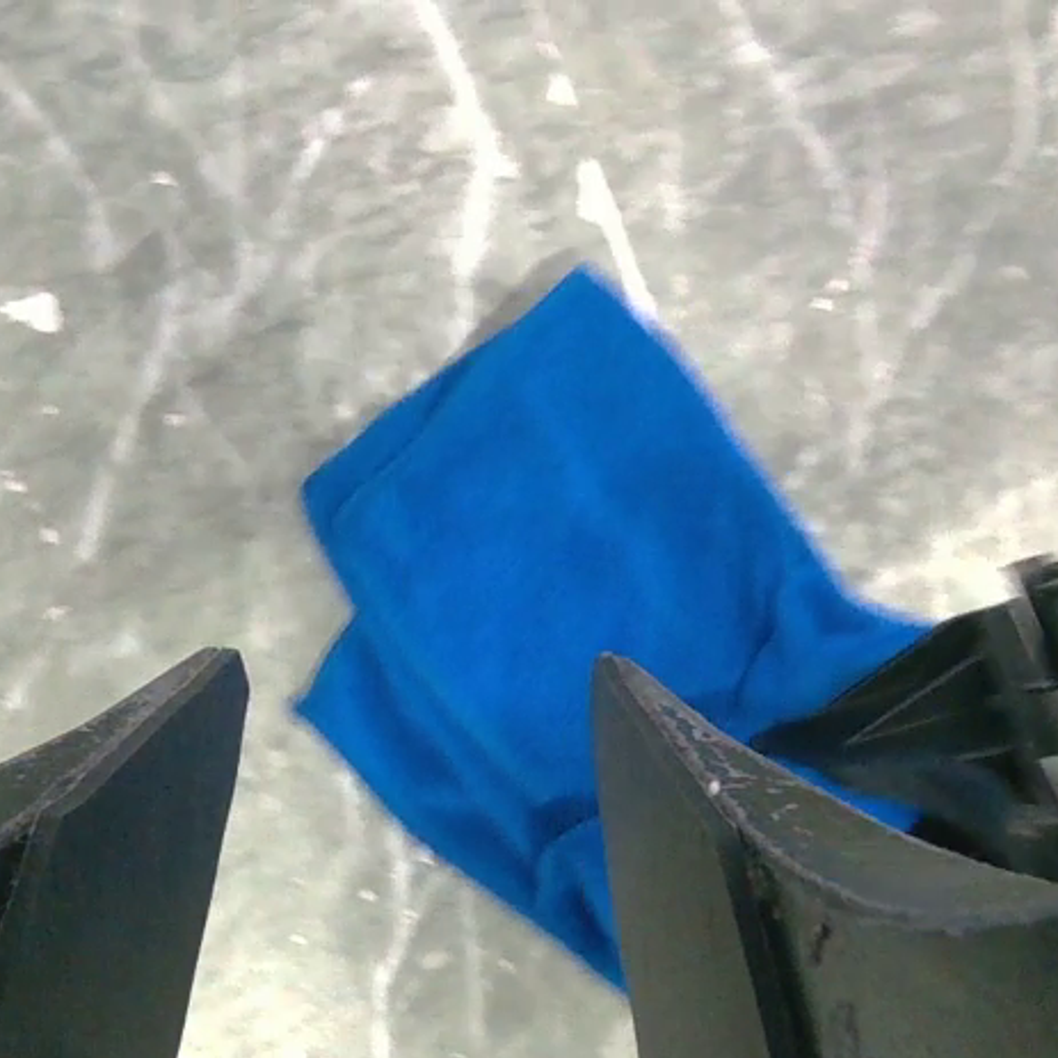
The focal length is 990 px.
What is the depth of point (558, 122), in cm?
32.2
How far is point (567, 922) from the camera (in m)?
0.294
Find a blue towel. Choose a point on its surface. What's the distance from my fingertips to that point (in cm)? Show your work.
Where the fingertips would meet: pixel (413, 670), depth: about 14.9 cm
Blue towel: pixel (554, 524), depth: about 30.2 cm
Forward = object depth - fingertip depth = 30.2 - 14.9 = 15.3 cm
Right of the fingertips: about 3.7 cm
Down from the fingertips: about -2.7 cm
Total distance = sqrt(forward^2 + right^2 + down^2) = sqrt(15.3^2 + 3.7^2 + (-2.7)^2) = 16.0 cm
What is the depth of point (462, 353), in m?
0.307
